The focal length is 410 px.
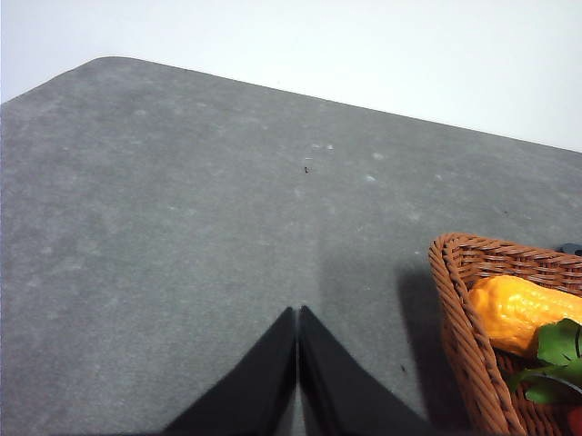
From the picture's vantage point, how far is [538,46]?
671mm

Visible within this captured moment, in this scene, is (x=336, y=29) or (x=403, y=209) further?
(x=336, y=29)

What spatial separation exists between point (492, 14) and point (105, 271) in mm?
664

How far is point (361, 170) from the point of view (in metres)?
0.51

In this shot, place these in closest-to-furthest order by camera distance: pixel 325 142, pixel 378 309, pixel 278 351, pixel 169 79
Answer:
pixel 278 351
pixel 378 309
pixel 325 142
pixel 169 79

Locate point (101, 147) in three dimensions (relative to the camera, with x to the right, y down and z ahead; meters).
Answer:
(-0.208, -0.072, 0.429)

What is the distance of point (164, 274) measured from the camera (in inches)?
11.69

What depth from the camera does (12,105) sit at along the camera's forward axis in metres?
0.47

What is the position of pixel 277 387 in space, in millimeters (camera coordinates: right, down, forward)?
(-5, 34, 82)

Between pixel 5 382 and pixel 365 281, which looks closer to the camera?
pixel 5 382

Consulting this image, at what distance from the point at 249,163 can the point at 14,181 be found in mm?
219

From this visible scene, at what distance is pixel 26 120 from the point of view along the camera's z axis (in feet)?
1.46

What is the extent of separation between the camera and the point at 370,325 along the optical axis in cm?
29.6

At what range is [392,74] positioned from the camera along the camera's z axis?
702 mm

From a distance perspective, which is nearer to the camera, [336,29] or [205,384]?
[205,384]

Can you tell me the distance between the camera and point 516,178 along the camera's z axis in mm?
594

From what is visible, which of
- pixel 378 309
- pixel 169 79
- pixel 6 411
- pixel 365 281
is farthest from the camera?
pixel 169 79

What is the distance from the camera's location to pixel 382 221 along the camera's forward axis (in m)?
0.42

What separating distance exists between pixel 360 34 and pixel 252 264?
19.55 inches

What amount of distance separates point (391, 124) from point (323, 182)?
0.919 feet

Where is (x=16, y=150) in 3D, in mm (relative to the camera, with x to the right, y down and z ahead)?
(-270, -64, 392)

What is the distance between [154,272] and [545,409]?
26.6 cm

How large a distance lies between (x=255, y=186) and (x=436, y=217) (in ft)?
0.65
